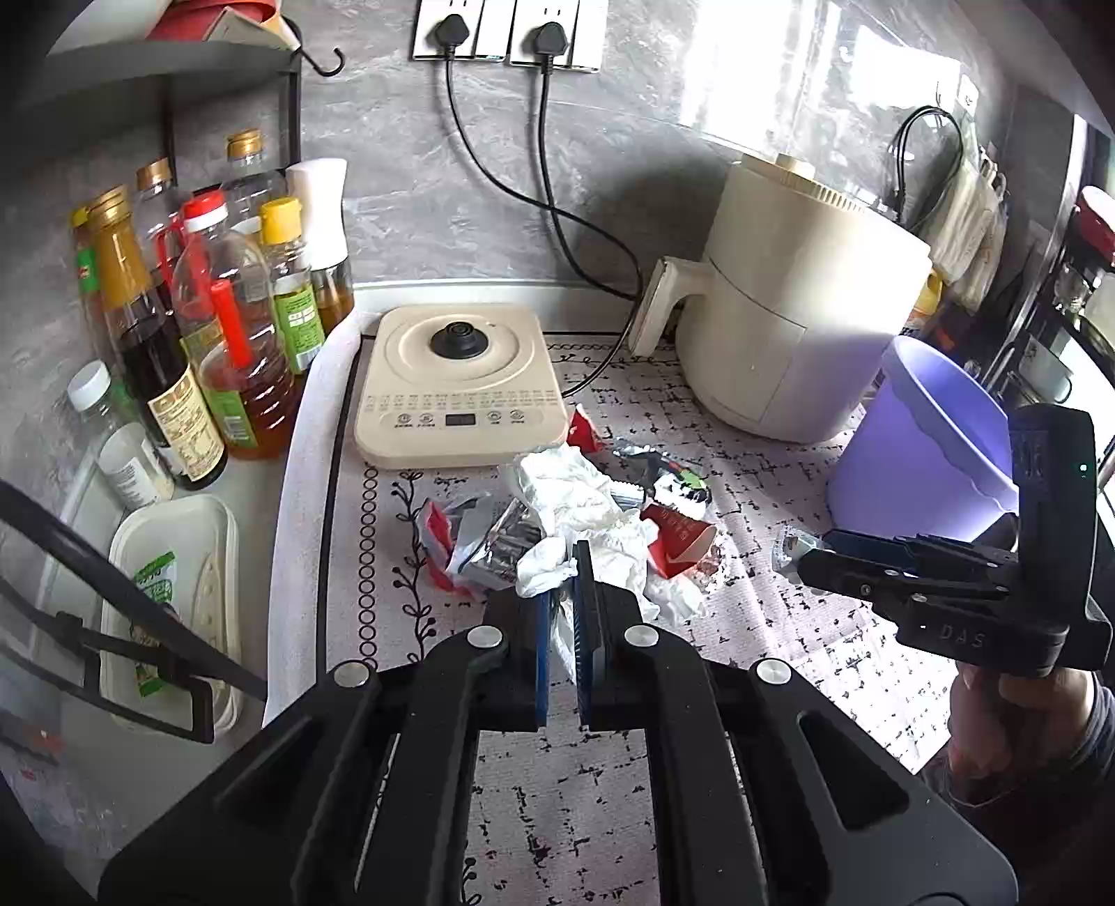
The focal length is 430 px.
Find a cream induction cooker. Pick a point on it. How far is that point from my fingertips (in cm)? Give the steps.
Where the fingertips would meet: at (555, 559), depth ≈ 13.1 cm
Cream induction cooker: at (462, 382), depth ≈ 36.4 cm
Forward = object depth − fingertip depth = 36.4 − 13.1 = 23.3 cm
Right of the fingertips ≈ -8.1 cm
Down from the fingertips ≈ -9.1 cm
Total distance = √(forward² + right² + down²) = √(23.3² + (-8.1)² + (-9.1)²) = 26.3 cm
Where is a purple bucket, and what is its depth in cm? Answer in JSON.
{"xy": [907, 442], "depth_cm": 24.3}
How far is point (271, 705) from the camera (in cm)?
15.9
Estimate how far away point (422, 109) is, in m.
0.30
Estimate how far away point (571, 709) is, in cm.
21.7
